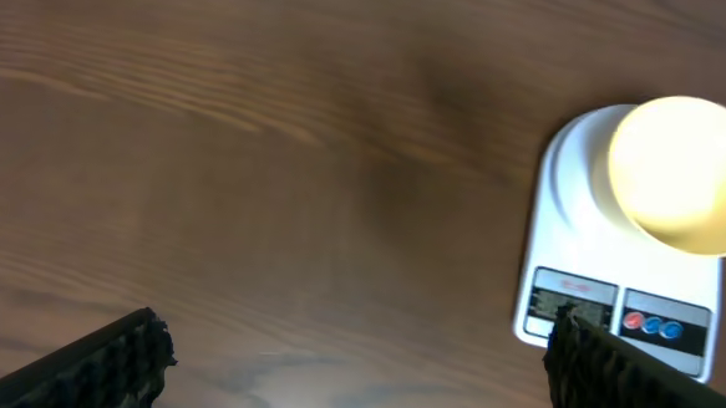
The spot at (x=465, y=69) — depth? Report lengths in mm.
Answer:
About 399 millimetres.
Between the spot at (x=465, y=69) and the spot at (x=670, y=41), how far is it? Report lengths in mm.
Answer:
About 212 millimetres.
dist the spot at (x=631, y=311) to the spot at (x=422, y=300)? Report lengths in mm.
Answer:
About 166 millimetres.
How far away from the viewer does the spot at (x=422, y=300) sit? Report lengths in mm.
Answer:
About 348 millimetres.
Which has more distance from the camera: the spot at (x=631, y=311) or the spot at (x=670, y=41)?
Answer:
The spot at (x=670, y=41).
